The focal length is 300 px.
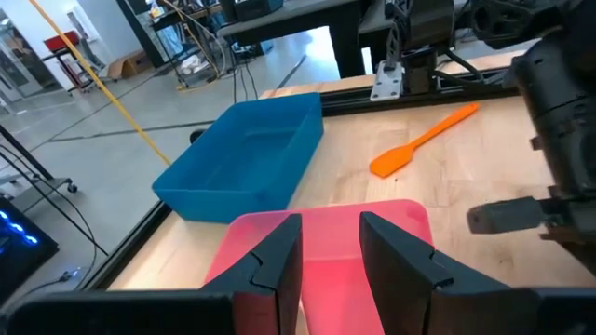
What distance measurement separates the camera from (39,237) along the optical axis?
2.00m

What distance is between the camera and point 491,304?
42mm

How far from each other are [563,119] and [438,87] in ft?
1.07

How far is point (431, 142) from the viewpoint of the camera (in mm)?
426

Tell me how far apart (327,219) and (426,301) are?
0.810ft

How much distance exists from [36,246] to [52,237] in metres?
0.28

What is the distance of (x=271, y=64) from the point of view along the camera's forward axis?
159.98 inches

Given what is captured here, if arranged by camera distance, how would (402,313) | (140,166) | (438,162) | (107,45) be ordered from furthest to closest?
(107,45) > (140,166) > (438,162) > (402,313)

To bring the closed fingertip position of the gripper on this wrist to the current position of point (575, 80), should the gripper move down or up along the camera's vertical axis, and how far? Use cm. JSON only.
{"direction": "up", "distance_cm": 7.8}

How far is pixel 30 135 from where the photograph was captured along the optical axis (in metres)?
4.64

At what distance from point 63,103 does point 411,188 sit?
22.862 ft

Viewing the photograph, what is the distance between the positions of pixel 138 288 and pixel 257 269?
0.37 meters

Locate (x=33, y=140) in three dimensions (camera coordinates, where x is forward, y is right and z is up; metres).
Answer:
(4.377, -3.928, 0.435)

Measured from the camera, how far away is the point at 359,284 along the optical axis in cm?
28.7

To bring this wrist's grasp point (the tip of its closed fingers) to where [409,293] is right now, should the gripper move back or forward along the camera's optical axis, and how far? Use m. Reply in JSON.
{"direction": "back", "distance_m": 0.042}

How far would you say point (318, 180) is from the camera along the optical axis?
43.5 centimetres

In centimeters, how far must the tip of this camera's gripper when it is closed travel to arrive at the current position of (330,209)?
19.2

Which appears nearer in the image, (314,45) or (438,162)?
(438,162)

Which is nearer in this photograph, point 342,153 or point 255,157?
point 342,153

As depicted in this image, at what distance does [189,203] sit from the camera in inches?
15.78

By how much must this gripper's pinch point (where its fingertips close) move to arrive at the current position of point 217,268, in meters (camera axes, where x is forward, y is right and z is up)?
(0.170, -0.087, -0.072)

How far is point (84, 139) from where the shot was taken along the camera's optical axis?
158.05 inches

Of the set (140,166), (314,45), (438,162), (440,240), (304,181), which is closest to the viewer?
(440,240)

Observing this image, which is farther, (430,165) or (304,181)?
(304,181)

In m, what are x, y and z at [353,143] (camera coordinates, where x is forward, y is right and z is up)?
(0.482, 0.084, 0.043)

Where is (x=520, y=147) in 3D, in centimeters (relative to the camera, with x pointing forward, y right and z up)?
(36.8, 27.1, 2.9)

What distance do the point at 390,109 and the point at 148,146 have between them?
10.405ft
